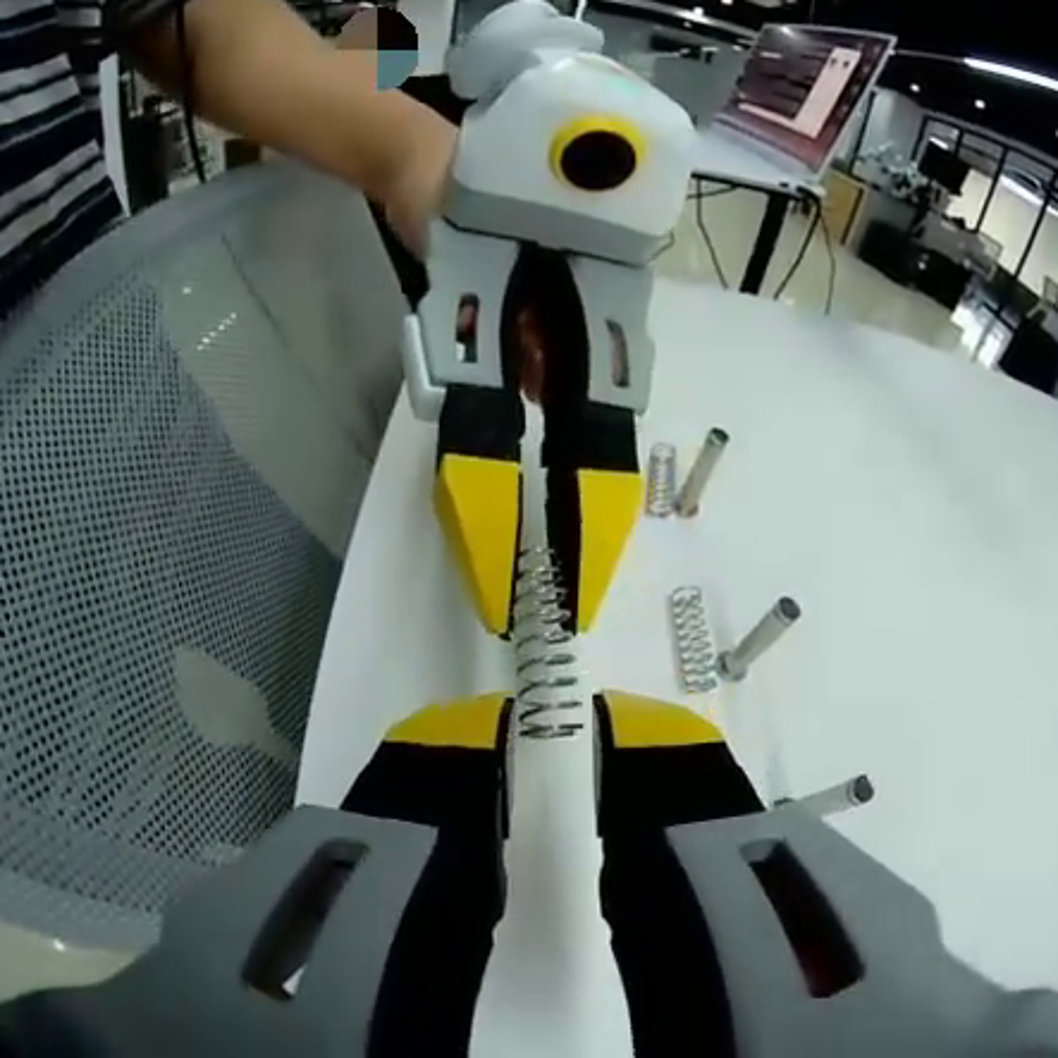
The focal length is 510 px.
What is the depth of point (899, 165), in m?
3.224
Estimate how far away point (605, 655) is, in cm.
21.7
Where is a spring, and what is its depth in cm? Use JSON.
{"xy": [545, 646], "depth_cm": 12.7}
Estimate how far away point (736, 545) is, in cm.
27.1
